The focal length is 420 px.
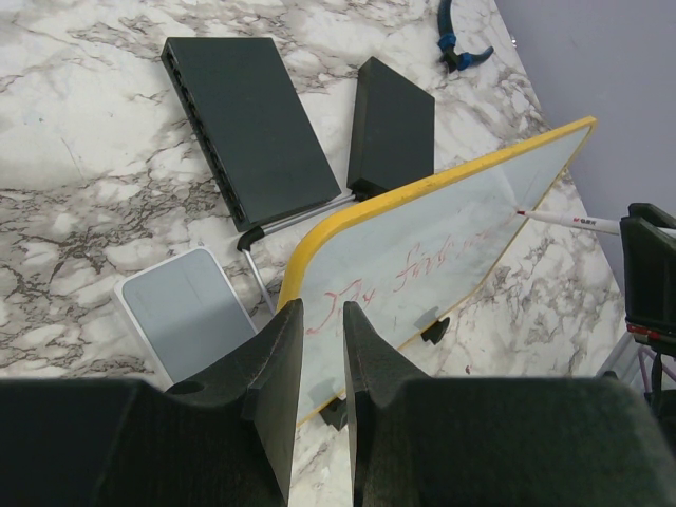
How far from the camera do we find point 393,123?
1.458 feet

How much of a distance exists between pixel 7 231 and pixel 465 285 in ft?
1.16

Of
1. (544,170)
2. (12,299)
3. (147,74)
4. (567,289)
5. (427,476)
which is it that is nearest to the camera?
(427,476)

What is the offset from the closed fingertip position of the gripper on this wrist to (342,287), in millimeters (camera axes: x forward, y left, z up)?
(36, -7, 6)

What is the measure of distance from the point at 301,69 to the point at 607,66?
554 millimetres

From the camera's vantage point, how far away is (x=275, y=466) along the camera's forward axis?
93 mm

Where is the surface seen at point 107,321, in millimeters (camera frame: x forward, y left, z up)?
(267, 153, -41)

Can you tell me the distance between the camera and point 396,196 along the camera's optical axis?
0.540 feet

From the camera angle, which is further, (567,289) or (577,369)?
(567,289)

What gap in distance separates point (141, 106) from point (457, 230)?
0.834 ft

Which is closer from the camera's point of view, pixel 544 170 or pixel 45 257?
pixel 45 257

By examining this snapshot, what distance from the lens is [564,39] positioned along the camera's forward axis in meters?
0.70

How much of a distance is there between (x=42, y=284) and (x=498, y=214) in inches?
11.92

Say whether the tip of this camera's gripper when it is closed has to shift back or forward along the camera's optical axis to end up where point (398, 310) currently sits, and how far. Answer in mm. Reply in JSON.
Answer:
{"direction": "forward", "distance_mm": 133}

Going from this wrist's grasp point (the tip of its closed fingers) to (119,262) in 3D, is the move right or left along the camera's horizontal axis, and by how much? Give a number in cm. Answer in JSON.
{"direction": "left", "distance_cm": 14.4}

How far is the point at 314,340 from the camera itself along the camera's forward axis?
0.673ft

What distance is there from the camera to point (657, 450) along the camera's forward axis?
0.03 meters

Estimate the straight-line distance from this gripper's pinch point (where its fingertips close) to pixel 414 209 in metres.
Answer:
0.07

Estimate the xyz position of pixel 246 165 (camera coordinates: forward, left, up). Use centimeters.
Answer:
(33.0, 7.6, 7.4)

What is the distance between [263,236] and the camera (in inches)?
13.58

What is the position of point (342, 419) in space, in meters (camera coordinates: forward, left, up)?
(0.328, -0.001, -0.128)

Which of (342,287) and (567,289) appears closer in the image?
(342,287)

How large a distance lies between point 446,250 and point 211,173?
198mm

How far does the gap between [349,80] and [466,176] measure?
1.010 feet

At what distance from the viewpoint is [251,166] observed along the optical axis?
13.10 inches

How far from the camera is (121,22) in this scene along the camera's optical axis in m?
0.32

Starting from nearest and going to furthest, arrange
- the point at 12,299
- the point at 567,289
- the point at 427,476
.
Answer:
the point at 427,476
the point at 12,299
the point at 567,289
